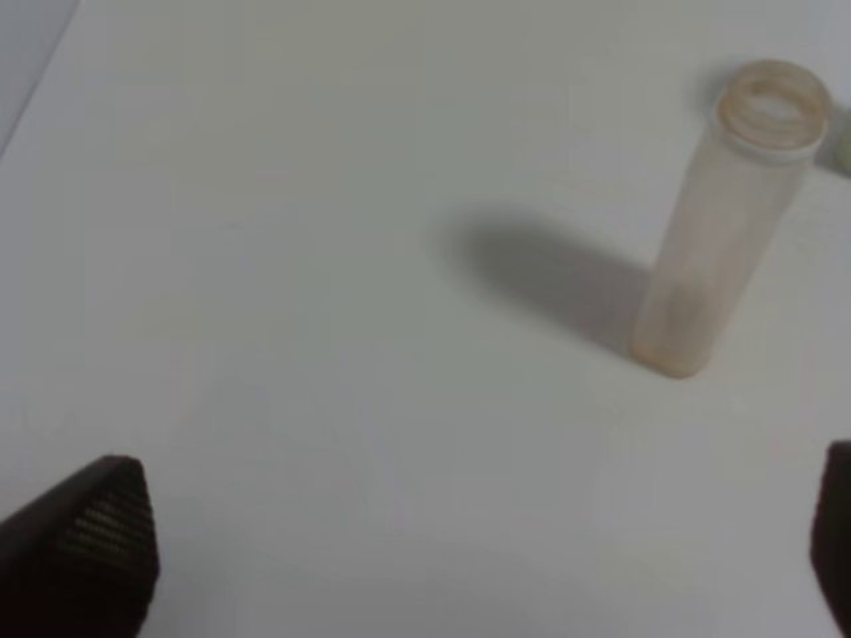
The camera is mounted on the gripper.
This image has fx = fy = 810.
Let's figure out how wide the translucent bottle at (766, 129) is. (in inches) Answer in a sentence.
Side to side, the width of the translucent bottle at (766, 129) is about 1.4 in.
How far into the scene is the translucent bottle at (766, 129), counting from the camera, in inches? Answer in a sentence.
As far as I can tell, the translucent bottle at (766, 129) is 10.7 in from the camera.
